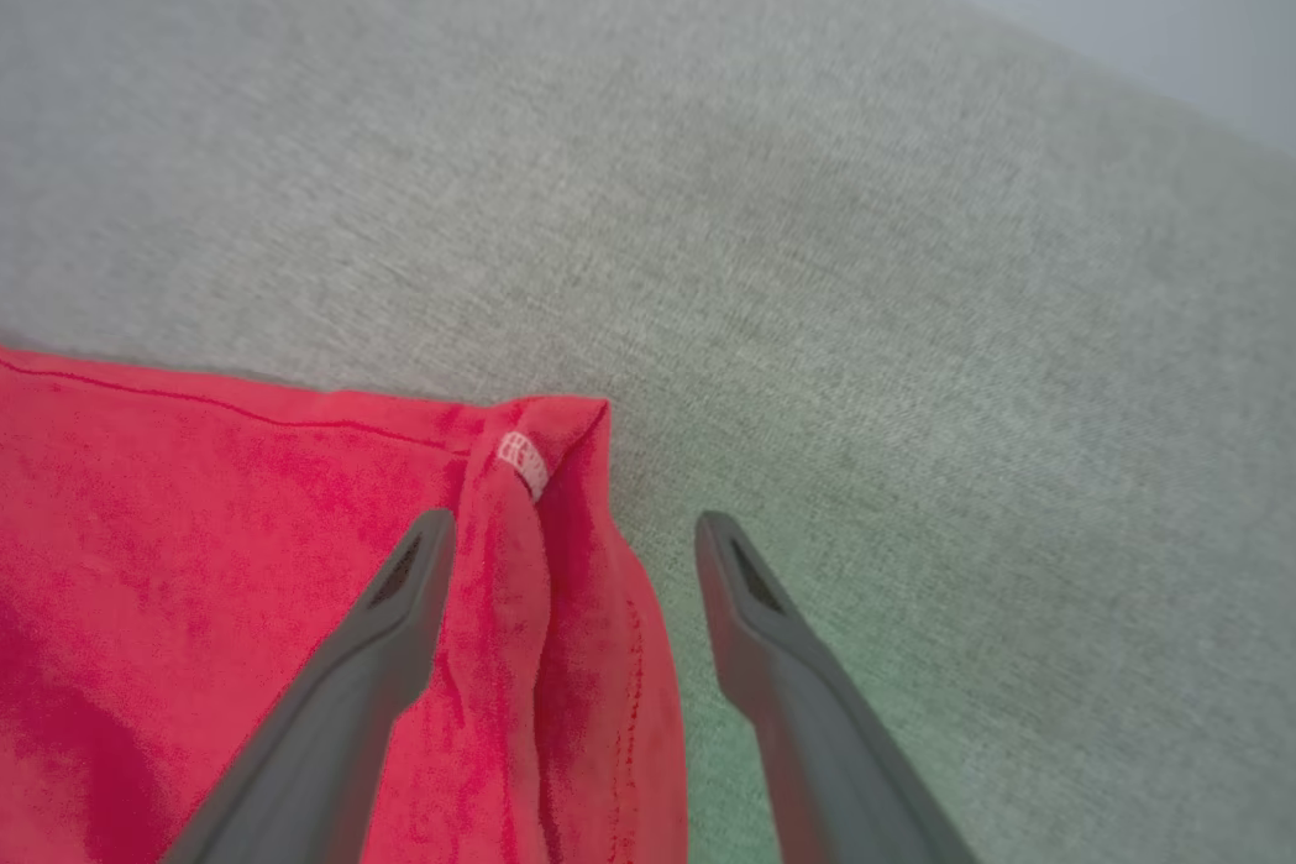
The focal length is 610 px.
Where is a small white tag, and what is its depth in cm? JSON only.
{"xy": [524, 461], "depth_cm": 13.4}
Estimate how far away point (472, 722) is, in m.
0.134
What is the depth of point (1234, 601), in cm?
13.9
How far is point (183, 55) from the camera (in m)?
0.180
